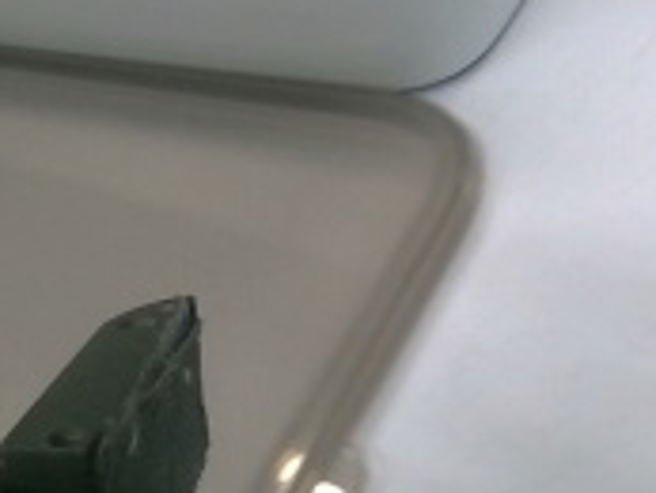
Say whether pixel <20, 255> sits closer to the lens than pixel <89, 28> does.
[A] Yes
[B] No
=> A
Which is farther away in this picture, pixel <582, 343> or pixel <119, 271>?
[A] pixel <119, 271>
[B] pixel <582, 343>
=> A
Need depth of pixel <240, 282> from the camera.
[A] 9 centimeters
[B] 20 centimeters
[C] 4 centimeters
=> B
Distance, pixel <456, 77> to pixel <119, 271>?
[A] 16 centimeters
[B] 11 centimeters
=> B
Please give distance of pixel <240, 282> from pixel <582, 343>.
[A] 8 centimeters
[B] 4 centimeters
=> A
Distance of pixel <73, 320> from the lens?
[A] 70 centimeters
[B] 38 centimeters
[C] 21 centimeters
=> C
Pixel <456, 77> closer than 50 centimeters to the lens?
[A] No
[B] Yes
=> B
For the log: distance between pixel <89, 28> and pixel <20, 255>?
[A] 8 centimeters
[B] 13 centimeters
=> A
